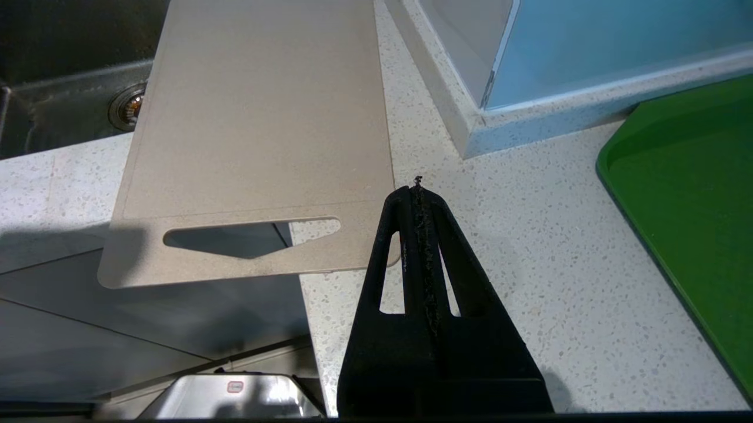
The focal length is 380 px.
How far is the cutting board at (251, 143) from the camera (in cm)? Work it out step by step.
Physical size ≈ 24.8 cm
Edges: (132, 143), (388, 143)
Apparent size = 388 - 132 = 256 px
Distance from the camera = focal length · physical size / apparent size = 380 · 24.8 / 256 = 36.8 cm
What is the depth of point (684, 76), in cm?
34.6
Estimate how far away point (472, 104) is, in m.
0.325
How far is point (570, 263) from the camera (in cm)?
30.3
